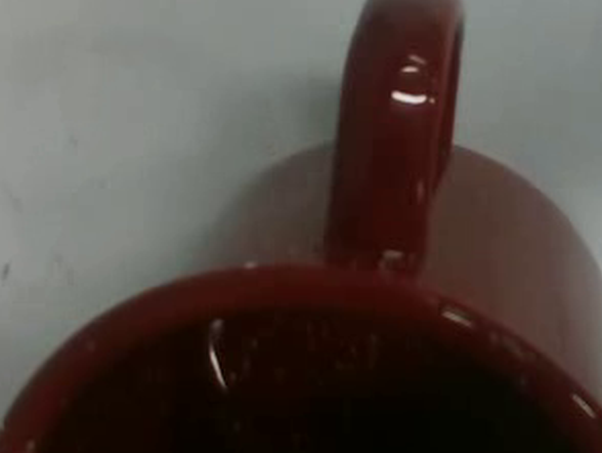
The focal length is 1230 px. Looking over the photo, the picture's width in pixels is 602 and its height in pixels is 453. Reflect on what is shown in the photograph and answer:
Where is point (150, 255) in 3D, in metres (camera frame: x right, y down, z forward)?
(-0.033, 0.006, 0.280)

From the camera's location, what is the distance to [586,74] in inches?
9.83

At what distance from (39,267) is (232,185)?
0.050 meters

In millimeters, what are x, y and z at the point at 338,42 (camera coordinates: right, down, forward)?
(8, -39, 260)

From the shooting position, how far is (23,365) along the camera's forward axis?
0.294 metres

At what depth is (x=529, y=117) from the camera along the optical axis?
0.254 meters

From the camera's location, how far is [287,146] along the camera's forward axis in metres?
0.268

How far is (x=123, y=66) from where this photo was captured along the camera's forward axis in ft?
0.895

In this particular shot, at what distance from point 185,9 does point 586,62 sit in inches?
3.35

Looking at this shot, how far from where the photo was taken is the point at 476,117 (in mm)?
257

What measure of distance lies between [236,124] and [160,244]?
33 millimetres

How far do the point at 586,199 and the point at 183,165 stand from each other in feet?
0.288

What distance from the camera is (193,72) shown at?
0.884 ft

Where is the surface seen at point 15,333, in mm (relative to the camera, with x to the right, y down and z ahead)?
(-65, 25, 293)

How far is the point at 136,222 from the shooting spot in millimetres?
280

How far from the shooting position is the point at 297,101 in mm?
265
